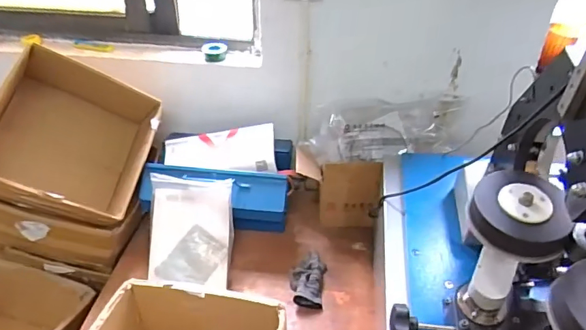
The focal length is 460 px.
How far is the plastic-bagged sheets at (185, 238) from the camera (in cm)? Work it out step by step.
Edges: (191, 180), (191, 284)
True size ≈ 23.9 cm
Size in pixels = 284 − 180 = 104 px
Distance from the camera = focal length × true size / size in pixels = 460 × 23.9 / 104 = 105.7 cm
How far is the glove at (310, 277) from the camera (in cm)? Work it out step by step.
Edges: (311, 251), (304, 307)
True size ≈ 13.1 cm
Size in pixels = √((311 − 304)² + (307 − 251)²) = 56 px
Distance from the camera = focal length × true size / size in pixels = 460 × 13.1 / 56 = 107.6 cm
